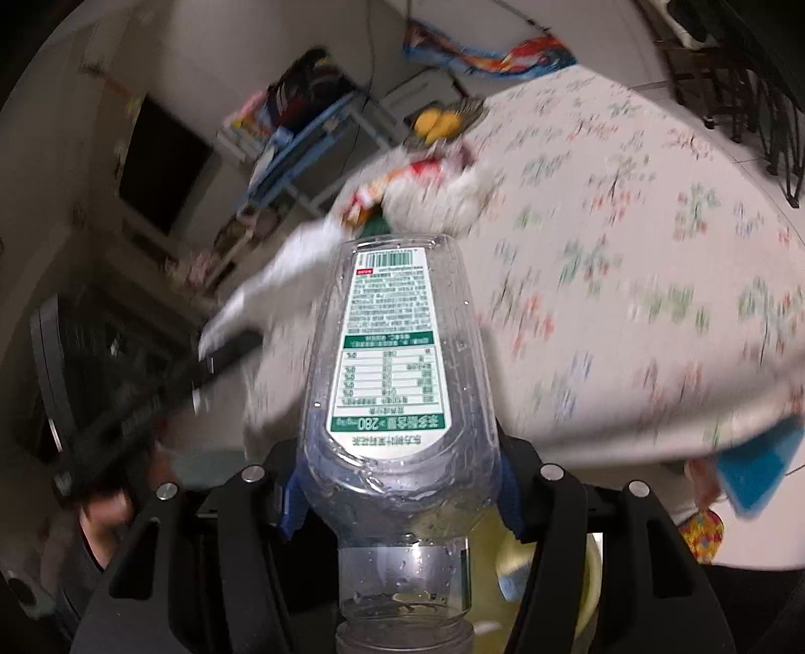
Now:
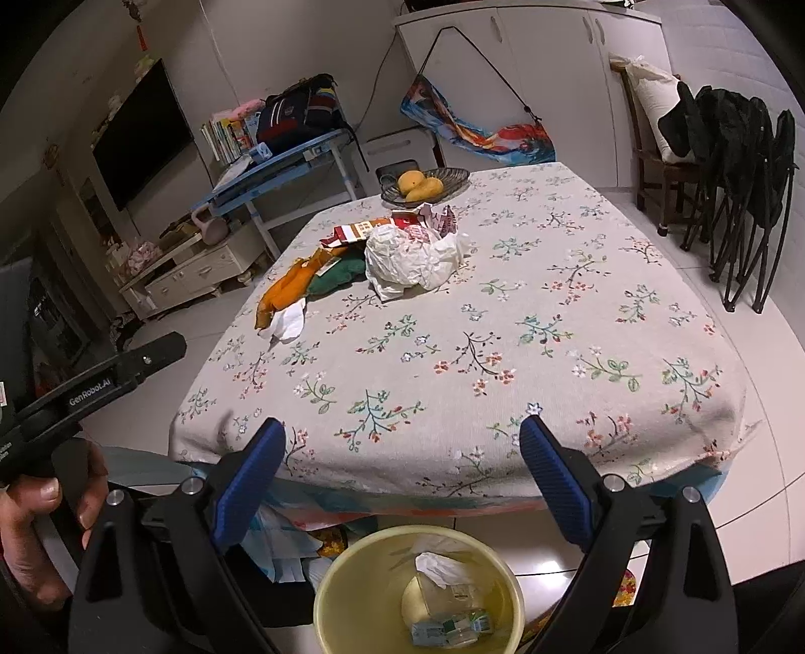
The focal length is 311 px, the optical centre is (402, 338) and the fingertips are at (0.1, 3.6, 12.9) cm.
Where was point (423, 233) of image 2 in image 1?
[439, 176]
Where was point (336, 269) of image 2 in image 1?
[366, 233]
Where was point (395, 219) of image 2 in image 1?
[413, 168]
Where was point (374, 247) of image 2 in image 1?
[390, 204]
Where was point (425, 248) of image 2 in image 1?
[443, 192]
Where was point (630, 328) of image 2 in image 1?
[690, 243]
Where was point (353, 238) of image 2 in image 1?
[370, 199]
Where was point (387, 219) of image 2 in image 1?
[403, 170]
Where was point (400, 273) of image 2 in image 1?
[422, 225]
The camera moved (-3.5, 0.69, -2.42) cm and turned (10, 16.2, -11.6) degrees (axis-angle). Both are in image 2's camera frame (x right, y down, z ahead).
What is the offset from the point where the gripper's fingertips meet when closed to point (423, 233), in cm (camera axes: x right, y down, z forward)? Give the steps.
Match in image 1: (439, 176)
Lens distortion: too large to triangulate
Depth by eye ~ 27.3 cm
Right of the camera ~ 1.9 cm
Down from the camera ~ -9.6 cm
Offset = (right, down, depth) - fingertips = (1.9, -9.6, 27.3) - (0.1, 3.6, 12.9) = (1.8, -13.2, 14.4) cm
Between the fingers? no
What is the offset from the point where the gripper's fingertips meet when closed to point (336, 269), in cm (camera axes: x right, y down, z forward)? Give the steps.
Match in image 1: (366, 233)
Lens distortion: small
Corrected for the turn = (366, 233) rotated by (-10, -16.2, 11.6) degrees = (293, 272)
Shift in x = 293 - 336 = -43 px
Pixels from centre = 293 - 402 = -109 px
Depth = (focal length * move right - pixels from centre * move ahead) / shift = (311 * (-3.5) - (-109) * (-2.42)) / (-43) = (-1088.5 - 263.78) / (-43) = -1352.28 / (-43) = 31.4 cm
Right of the camera ~ -6.9 cm
Down from the camera ~ -7.1 cm
Offset = (right, down, depth) - fingertips = (-6.9, -7.1, 31.4) - (0.1, 3.6, 12.9) = (-7.0, -10.7, 18.5) cm
Between the fingers? no
